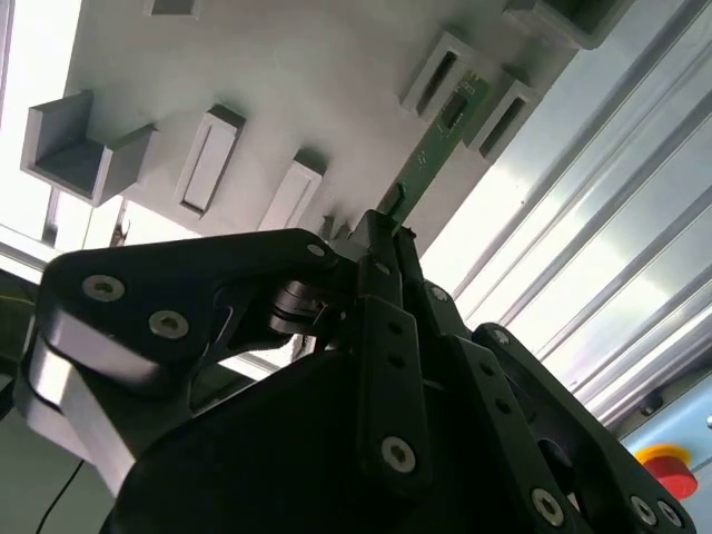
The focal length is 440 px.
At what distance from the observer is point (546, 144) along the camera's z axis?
225 mm

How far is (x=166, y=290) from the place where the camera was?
8.1cm

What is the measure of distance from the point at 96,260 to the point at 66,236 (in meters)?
0.238

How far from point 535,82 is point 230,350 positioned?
185 mm

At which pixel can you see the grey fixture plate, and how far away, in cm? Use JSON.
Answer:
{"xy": [324, 90], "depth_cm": 21.2}

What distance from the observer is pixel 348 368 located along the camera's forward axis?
0.282ft

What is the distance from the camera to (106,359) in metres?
0.069

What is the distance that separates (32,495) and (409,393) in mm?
1547

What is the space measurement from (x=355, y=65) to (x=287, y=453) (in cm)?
18.5

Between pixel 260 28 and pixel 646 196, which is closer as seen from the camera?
pixel 260 28

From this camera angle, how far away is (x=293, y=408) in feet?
0.243

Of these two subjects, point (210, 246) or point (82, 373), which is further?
point (210, 246)

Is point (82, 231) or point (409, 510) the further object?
point (82, 231)

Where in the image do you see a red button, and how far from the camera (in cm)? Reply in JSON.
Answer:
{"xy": [668, 468], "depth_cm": 27.5}

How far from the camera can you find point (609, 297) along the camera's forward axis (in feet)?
0.885

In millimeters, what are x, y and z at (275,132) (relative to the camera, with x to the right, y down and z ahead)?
(-40, -67, 224)

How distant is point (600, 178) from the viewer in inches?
9.16

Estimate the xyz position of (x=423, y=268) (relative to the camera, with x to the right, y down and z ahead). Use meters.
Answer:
(0.042, 0.003, 0.268)

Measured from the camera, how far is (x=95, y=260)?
0.259ft
